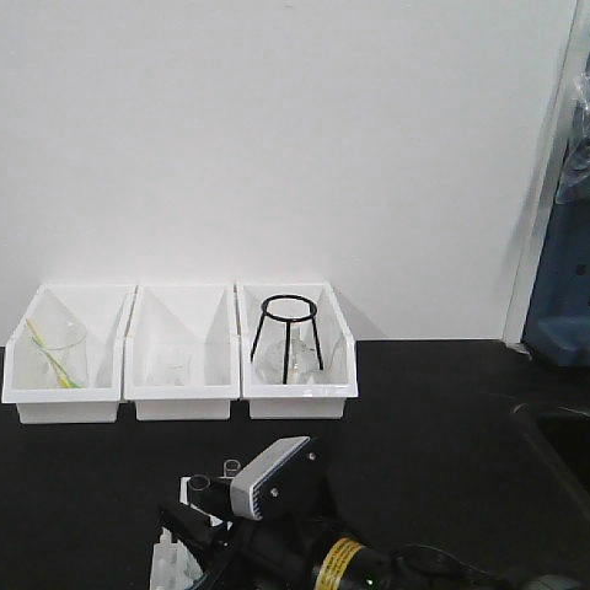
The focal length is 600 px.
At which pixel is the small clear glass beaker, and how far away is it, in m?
(173, 375), 0.922 m
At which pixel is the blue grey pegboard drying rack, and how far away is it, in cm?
(572, 320), 99.3 cm
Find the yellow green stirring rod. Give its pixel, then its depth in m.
(66, 381), 0.899 m
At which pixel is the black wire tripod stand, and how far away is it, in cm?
(264, 306), 98.8 cm
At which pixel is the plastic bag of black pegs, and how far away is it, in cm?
(588, 167), 83.5 cm
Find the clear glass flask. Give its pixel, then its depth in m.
(302, 364), 0.917 m
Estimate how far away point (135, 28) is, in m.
0.831
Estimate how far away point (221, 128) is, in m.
0.889
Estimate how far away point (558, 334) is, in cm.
96.3
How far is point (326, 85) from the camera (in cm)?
86.8
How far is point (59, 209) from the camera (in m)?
0.929
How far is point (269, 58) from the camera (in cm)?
85.2
